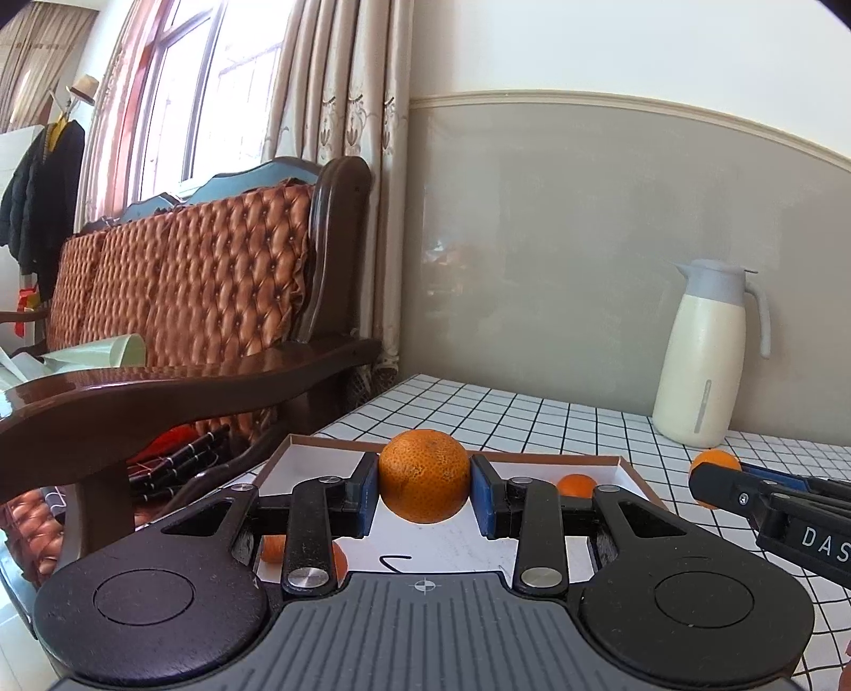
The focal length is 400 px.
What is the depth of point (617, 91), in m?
0.53
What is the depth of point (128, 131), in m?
1.19
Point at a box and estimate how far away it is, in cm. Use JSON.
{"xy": [450, 545], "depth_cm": 29.0}
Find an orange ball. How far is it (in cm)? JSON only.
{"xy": [424, 469], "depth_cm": 12.7}
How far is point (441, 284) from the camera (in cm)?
73.1
